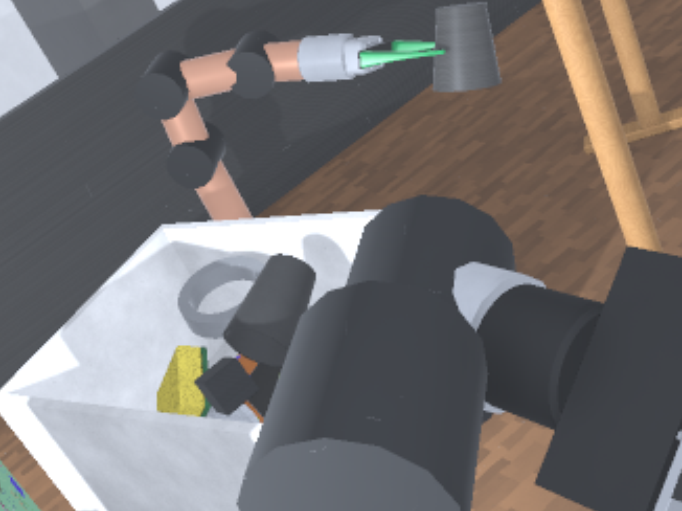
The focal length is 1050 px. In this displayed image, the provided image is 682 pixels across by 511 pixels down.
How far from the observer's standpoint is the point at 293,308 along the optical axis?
99.8 centimetres

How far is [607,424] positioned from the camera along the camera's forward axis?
51.7cm

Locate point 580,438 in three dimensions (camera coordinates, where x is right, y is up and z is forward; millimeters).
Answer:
(119, -91, 524)

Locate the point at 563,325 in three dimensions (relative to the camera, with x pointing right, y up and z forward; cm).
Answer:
(11.3, -3.6, 53.6)

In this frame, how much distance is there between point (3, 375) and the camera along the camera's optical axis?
139.7 centimetres

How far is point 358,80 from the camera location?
161.4 centimetres

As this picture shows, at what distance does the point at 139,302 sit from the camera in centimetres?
118.9

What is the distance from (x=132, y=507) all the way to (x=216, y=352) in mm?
283

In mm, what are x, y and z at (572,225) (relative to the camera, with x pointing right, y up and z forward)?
(257, 33, 1184)

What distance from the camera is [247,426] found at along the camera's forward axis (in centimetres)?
82.0

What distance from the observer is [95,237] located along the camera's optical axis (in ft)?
4.695

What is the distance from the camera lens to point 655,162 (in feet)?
3.997

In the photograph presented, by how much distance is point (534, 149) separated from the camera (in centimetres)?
136.6
